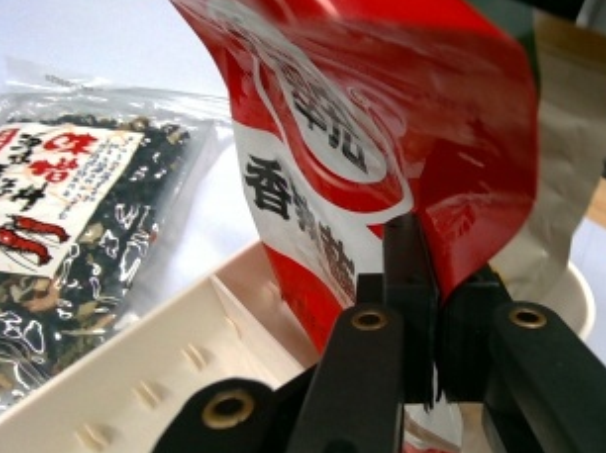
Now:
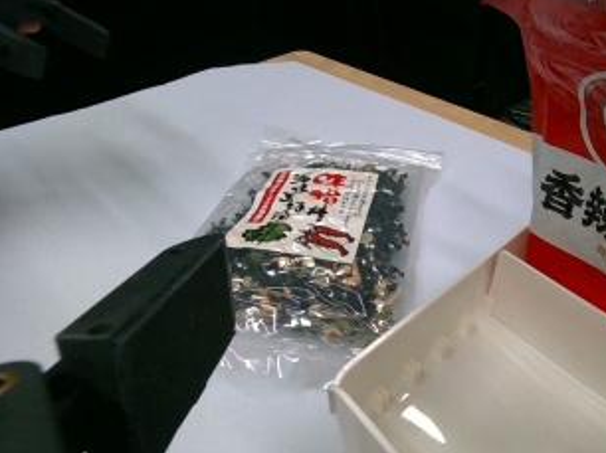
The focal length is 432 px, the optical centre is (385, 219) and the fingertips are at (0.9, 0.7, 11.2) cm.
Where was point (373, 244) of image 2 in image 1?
[99, 242]
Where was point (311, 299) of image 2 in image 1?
out of view
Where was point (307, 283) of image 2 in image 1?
out of view
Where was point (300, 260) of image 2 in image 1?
out of view
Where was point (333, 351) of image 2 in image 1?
out of view
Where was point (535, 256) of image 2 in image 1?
[277, 267]
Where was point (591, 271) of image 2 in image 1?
[321, 290]
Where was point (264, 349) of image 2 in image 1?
out of view
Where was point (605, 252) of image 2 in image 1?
[323, 267]
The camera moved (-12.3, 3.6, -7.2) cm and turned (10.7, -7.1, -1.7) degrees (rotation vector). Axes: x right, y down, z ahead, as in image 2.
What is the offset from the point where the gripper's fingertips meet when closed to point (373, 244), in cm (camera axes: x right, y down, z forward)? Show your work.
Same point in image 1: (99, 242)
Lens distortion: small
With the camera's turn undone = (99, 242) rotated by (-10.7, 7.1, 1.7) degrees = (163, 313)
Disparity in x = 163 - 373 = -210 px
Pixels from centre = 163 - 385 = -222 px
Depth = (focal length * move right - pixels from centre * move ahead) / disparity = (432 * (-12.3) - (-222) * (-7.2)) / (-210) = (-5313.6 - 1598.4) / (-210) = -6912 / (-210) = 32.9 cm
Right of the camera = (x - centre x) * depth / focal length = (373 - 385) * 32.9 / 432 = -0.9 cm
Down from the camera = (y - centre y) * depth / focal length = (244 - 219) * 32.9 / 432 = 1.9 cm
From the fingertips = (right, down, depth) - fingertips = (-0.9, 1.9, 32.9) - (0.9, 0.7, 11.2) = (-1.8, 1.2, 21.7) cm
Between the fingers? no
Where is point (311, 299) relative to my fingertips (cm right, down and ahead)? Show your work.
Same point in image 1: out of view, so can't triangulate
Depth by eye ~ 28.3 cm
Right of the camera = (x - centre x) * depth / focal length = (311 - 385) * 28.3 / 432 = -4.8 cm
Down from the camera = (y - centre y) * depth / focal length = (299 - 219) * 28.3 / 432 = 5.2 cm
From the fingertips = (right, down, depth) - fingertips = (-4.8, 5.2, 28.3) - (0.9, 0.7, 11.2) = (-5.7, 4.5, 17.1) cm
Between the fingers? no
